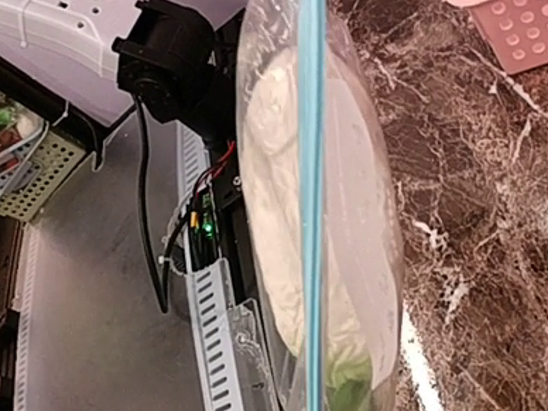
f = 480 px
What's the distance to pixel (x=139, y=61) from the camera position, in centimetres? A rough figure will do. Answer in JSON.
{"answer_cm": 37}
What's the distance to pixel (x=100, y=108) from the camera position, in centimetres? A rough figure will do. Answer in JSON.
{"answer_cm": 69}
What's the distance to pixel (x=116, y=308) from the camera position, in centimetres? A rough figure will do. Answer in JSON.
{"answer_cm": 49}
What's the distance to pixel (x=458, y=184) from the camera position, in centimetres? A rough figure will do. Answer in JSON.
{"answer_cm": 30}
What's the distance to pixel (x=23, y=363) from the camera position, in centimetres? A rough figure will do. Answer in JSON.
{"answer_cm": 59}
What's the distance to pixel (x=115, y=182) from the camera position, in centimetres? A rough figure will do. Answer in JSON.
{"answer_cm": 61}
